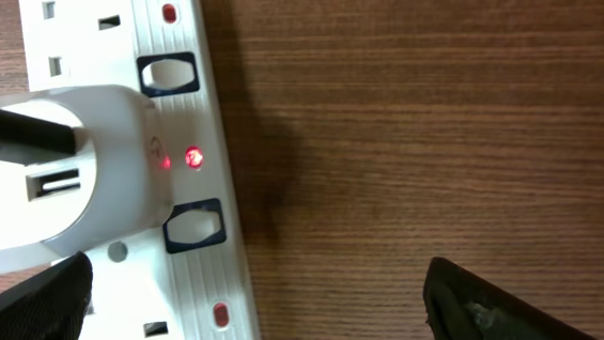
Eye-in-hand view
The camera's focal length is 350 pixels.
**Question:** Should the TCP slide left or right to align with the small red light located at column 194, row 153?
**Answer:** For the small red light located at column 194, row 153, it's left.

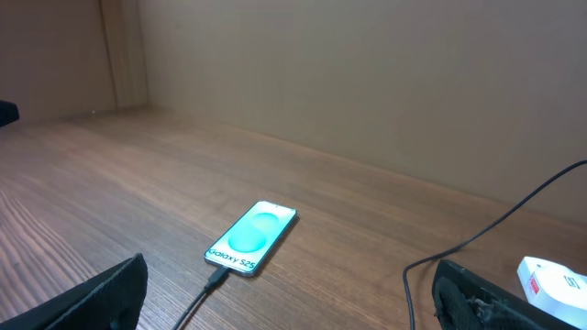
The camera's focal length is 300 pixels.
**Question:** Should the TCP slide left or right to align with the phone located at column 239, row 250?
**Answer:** For the phone located at column 239, row 250, it's left.

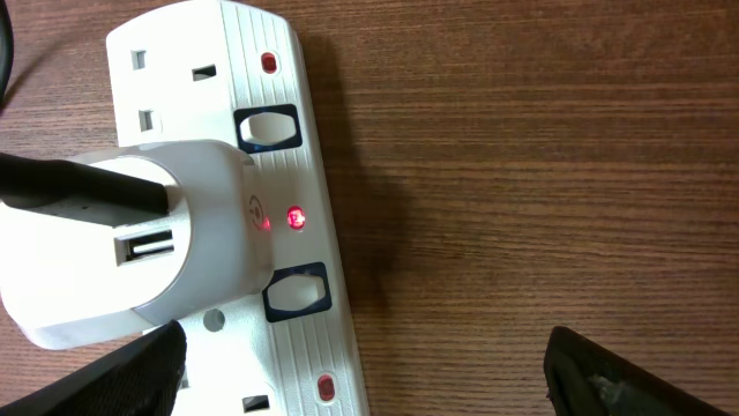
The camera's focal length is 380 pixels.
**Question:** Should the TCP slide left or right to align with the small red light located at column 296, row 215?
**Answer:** For the small red light located at column 296, row 215, it's left.

